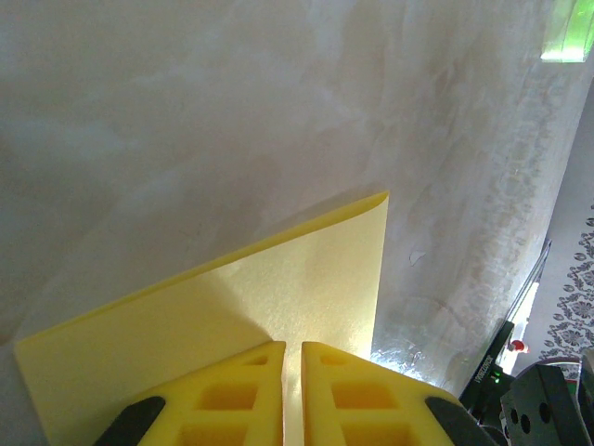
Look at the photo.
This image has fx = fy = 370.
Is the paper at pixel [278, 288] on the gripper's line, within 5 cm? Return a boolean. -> true
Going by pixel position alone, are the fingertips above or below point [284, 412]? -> above
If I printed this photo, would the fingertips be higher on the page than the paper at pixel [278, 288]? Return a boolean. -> false
